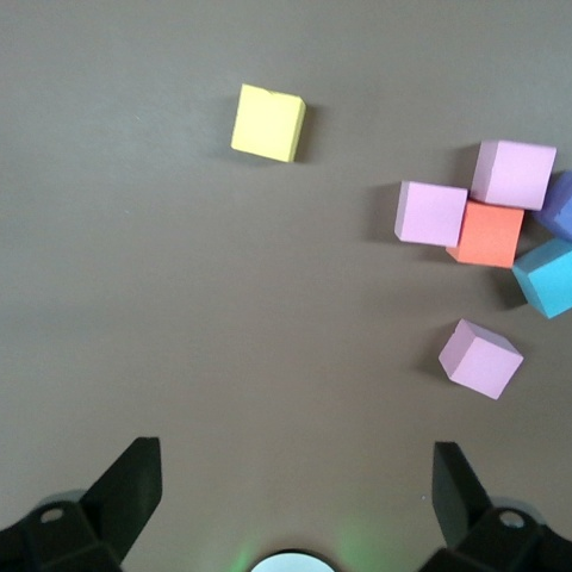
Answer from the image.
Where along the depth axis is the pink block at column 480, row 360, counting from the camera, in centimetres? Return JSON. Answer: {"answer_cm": 52.2}
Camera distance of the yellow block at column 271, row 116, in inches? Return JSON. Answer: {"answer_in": 18.0}
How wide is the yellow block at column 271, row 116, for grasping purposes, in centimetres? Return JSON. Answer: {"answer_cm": 6.5}
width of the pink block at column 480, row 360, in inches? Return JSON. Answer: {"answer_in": 3.3}
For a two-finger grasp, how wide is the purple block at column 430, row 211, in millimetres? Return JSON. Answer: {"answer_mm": 66}
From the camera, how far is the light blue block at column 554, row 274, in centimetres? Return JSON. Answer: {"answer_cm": 49.3}
